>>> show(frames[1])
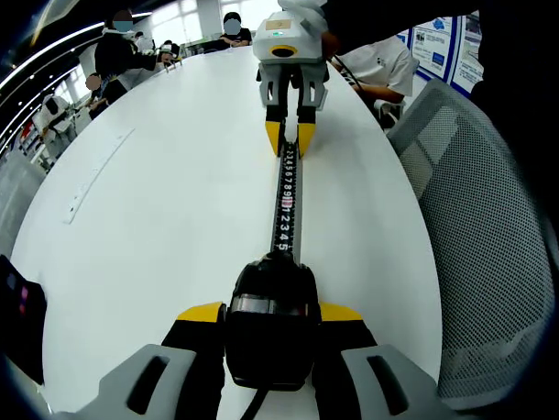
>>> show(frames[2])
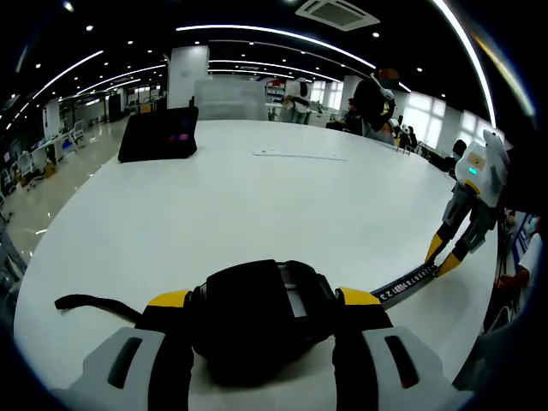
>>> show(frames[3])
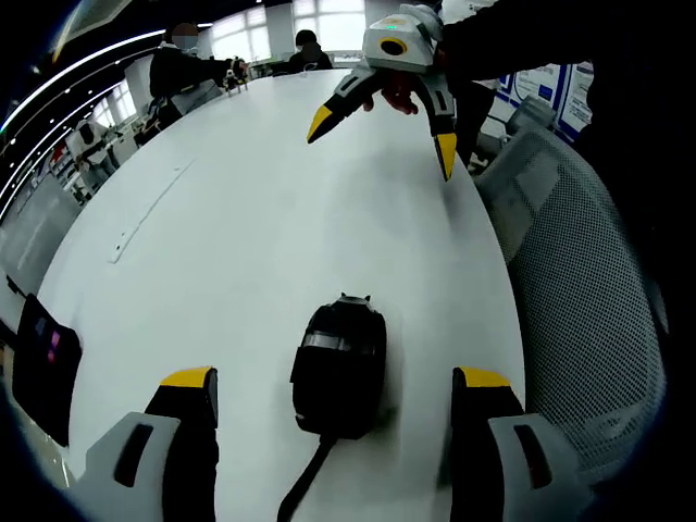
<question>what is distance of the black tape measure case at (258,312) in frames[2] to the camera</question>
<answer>68 mm</answer>
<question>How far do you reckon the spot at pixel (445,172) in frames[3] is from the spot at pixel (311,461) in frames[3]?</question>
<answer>277 mm</answer>
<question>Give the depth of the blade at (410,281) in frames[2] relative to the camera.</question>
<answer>151 mm</answer>
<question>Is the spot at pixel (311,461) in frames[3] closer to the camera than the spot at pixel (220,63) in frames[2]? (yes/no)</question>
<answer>Yes</answer>
